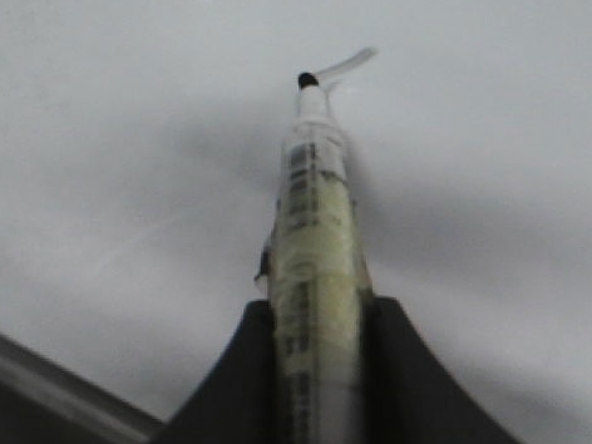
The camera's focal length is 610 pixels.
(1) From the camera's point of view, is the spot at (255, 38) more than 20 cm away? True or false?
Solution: False
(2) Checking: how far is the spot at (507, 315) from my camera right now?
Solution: About 15.2 cm
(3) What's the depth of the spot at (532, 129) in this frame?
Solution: About 14.1 cm
